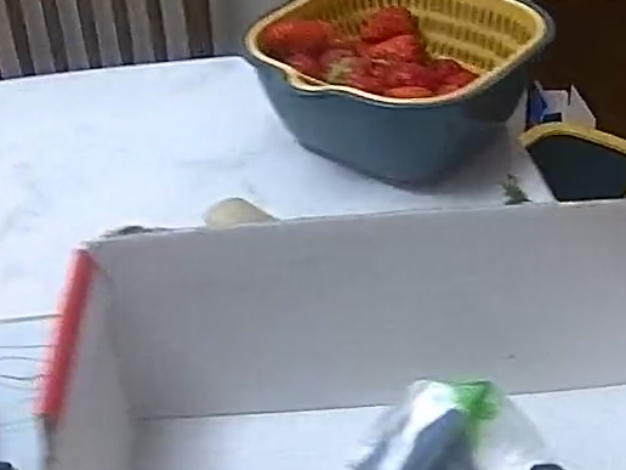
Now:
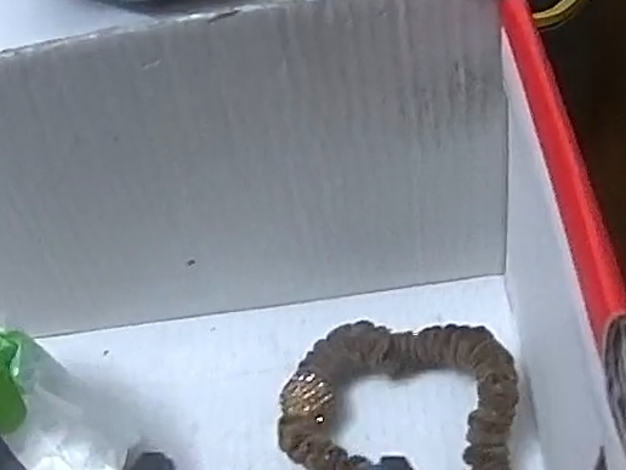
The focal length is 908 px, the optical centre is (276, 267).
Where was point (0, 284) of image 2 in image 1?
[377, 364]
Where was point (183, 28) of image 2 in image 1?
[560, 212]
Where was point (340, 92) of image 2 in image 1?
out of view
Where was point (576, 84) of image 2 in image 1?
hidden
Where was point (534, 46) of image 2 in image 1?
out of view
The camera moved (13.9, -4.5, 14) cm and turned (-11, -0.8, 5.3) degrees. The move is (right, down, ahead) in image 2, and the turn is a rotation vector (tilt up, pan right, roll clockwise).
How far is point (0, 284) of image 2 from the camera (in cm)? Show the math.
In image 1: (377, 364)
Lens distortion: too large to triangulate
Depth by eye ≈ 27.5 cm
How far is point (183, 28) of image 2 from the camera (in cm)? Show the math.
In image 1: (560, 212)
Lens distortion: too large to triangulate
Depth by eye ≈ 21.0 cm
